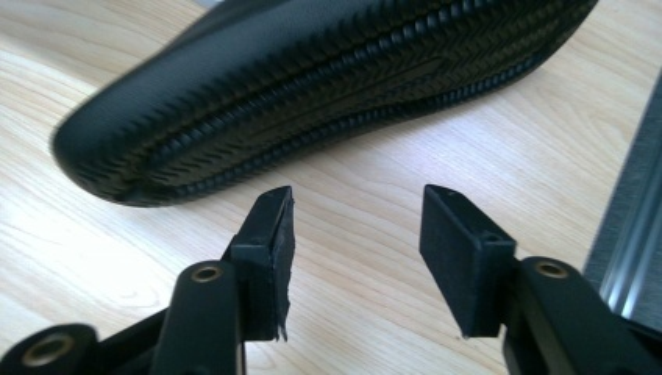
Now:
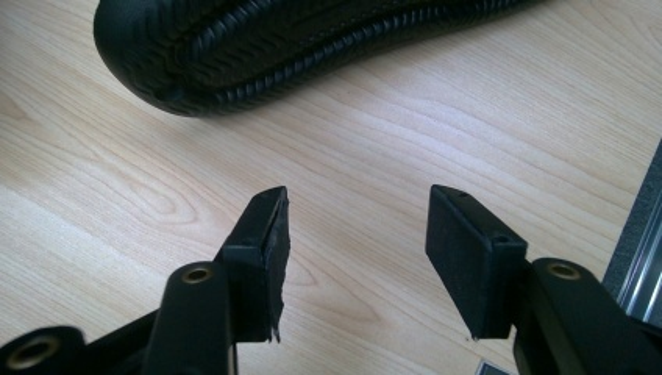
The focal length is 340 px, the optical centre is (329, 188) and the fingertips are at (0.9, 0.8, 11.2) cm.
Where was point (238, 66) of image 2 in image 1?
[196, 170]
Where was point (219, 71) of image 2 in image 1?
[177, 175]
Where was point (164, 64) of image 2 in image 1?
[121, 176]
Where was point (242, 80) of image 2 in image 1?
[202, 178]
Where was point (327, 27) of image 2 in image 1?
[283, 134]
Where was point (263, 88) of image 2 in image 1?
[223, 180]
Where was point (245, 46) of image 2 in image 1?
[202, 156]
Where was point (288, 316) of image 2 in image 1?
out of view
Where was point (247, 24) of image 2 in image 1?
[203, 140]
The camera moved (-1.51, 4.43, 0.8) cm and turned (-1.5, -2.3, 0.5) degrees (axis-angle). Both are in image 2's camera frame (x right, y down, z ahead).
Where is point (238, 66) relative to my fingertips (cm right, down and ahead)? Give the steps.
In image 1: (196, 170)
Lens distortion: small
With the camera's turn undone = (196, 170) rotated by (1.5, 2.3, -0.5) degrees = (211, 162)
Parallax in y = 162 - 66 = 96 px
Pixels from centre = 162 - 188 = -26 px
Depth = (focal length × move down - pixels from centre × move ahead) / parallax = (340 × 4.43 - (-26) × 0.8) / 96 = (1506.2 - (-20.8)) / 96 = 1527 / 96 = 15.9 cm
Right of the camera = (x - centre x) × depth / focal length = (238 - 329) × 15.9 / 340 = -4.3 cm
Down from the camera = (y - centre y) × depth / focal length = (66 - 188) × 15.9 / 340 = -5.7 cm
Offset = (right, down, depth) - fingertips = (-4.3, -5.7, 15.9) - (0.9, 0.8, 11.2) = (-5.2, -6.5, 4.7) cm
Would closing now pinch that exact spot? no
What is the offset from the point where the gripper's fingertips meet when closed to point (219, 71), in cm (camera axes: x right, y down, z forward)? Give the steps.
In image 1: (177, 175)
Lens distortion: small
With the camera's turn undone = (177, 175) rotated by (1.5, 2.3, -0.5) degrees = (193, 168)
Parallax in y = 168 - 71 = 97 px
Pixels from centre = 168 - 188 = -20 px
Depth = (focal length × move down - pixels from centre × move ahead) / parallax = (340 × 4.43 - (-20) × 0.8) / 97 = (1506.2 - (-16)) / 97 = 1522.2 / 97 = 15.7 cm
Right of the camera = (x - centre x) × depth / focal length = (219 - 329) × 15.7 / 340 = -5.1 cm
Down from the camera = (y - centre y) × depth / focal length = (71 - 188) × 15.7 / 340 = -5.4 cm
Offset = (right, down, depth) - fingertips = (-5.1, -5.4, 15.7) - (0.9, 0.8, 11.2) = (-6.0, -6.2, 4.5) cm
Would closing now pinch that exact spot? no
